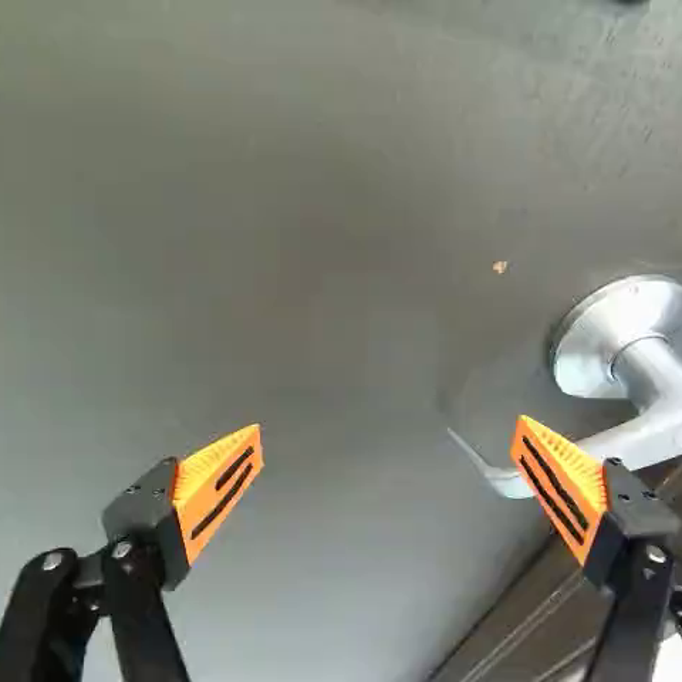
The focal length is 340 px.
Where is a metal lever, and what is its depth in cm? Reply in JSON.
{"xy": [625, 344], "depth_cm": 19.1}
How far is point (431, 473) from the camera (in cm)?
27.1
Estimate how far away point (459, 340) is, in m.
0.21
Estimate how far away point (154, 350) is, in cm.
20.2
